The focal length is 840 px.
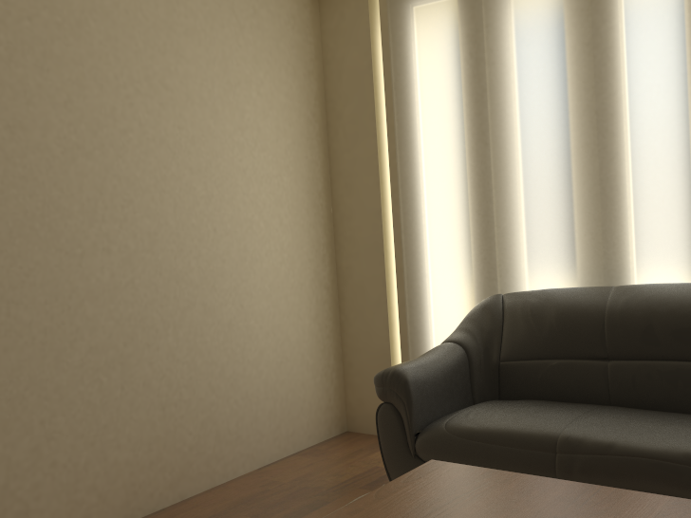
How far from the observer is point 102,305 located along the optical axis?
143 inches

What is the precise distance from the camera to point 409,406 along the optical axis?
352 cm

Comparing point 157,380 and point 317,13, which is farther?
point 317,13

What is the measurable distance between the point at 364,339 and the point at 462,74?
5.28ft

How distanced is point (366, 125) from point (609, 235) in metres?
1.51

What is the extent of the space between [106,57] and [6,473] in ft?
5.93

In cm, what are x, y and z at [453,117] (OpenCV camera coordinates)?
(56, -74, 443)

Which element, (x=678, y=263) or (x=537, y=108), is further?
(x=537, y=108)

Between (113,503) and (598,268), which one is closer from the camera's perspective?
(113,503)

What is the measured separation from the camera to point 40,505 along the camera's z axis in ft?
11.1

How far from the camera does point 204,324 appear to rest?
4.13 m

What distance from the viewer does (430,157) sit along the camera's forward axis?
454 cm

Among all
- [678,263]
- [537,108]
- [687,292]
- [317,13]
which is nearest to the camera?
[687,292]

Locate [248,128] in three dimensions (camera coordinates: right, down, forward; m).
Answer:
(-0.51, -0.69, 4.41)

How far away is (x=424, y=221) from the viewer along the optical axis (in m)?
4.60

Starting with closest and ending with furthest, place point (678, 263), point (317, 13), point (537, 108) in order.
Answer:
point (678, 263) < point (537, 108) < point (317, 13)

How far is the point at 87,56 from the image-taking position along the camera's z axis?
3600 millimetres

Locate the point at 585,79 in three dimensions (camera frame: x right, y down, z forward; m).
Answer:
(1.13, -0.85, 4.01)

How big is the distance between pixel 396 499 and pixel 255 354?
2.06 metres

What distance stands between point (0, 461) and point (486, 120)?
9.09ft

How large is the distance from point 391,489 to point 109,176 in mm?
1940

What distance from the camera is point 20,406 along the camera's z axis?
3314 millimetres

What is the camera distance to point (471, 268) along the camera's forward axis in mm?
4455
